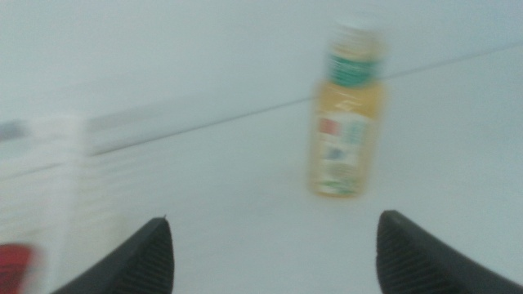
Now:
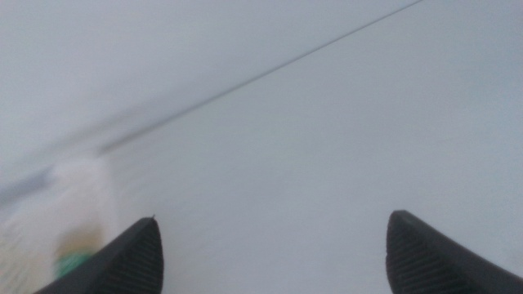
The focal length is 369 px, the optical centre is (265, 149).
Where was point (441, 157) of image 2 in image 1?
[450, 202]
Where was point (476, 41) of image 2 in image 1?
[487, 103]
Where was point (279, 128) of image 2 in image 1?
[274, 158]
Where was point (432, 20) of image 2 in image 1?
[442, 83]
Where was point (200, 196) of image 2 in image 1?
[175, 213]
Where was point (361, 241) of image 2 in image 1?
[351, 281]
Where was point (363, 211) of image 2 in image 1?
[356, 247]
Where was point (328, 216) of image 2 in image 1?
[314, 248]
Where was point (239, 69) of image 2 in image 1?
[243, 98]
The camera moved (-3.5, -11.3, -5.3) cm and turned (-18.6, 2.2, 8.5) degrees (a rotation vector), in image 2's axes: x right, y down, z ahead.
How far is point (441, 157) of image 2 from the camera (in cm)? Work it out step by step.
Same point in image 1: (450, 202)
Lens distortion: small
Without the rotation = (450, 202) rotated by (18.6, -2.2, -8.5) degrees = (433, 54)
Parallax in y = 54 - 157 = -103 px
Pixels from centre = 54 - 149 = -95 px
Depth = (focal length * move down - pixels from centre * move ahead) / parallax = (369 * (-11.3) - (-95) * (-5.3)) / (-103) = (-4169.7 - 503.5) / (-103) = -4673.2 / (-103) = 45.4 cm
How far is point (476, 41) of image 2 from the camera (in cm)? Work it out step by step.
Same point in image 1: (487, 103)
Lens distortion: small
Without the rotation = (487, 103) rotated by (18.6, -2.2, -8.5) degrees = (473, -62)
Parallax in y = -62 - 41 = -103 px
Pixels from centre = -62 - 149 = -211 px
Depth = (focal length * move down - pixels from centre * move ahead) / parallax = (369 * (-11.3) - (-211) * (-5.3)) / (-103) = (-4169.7 - 1118.3) / (-103) = -5288 / (-103) = 51.3 cm
